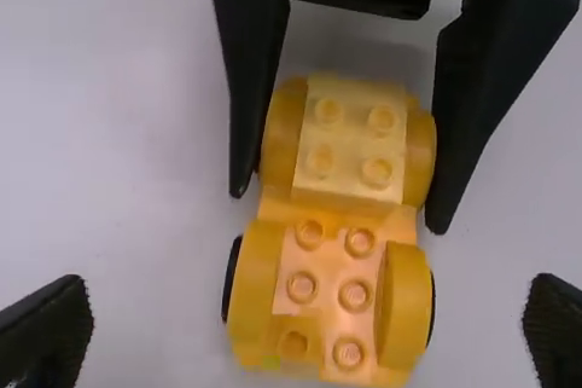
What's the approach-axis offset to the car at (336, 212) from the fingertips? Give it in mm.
Still 50 millimetres.
